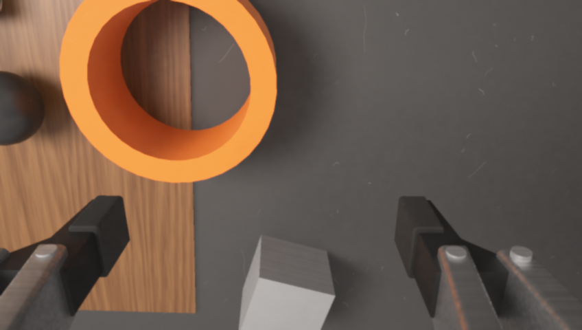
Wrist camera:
Pointing the fingers straight at pixel (x=147, y=9) calls for a shift of 0.069 m left and 0.052 m up.
The left/right gap between the gripper fingers and the ball measures 0.131 m left.
In the left-right direction, the block is displaced from the claw by 0.006 m right.
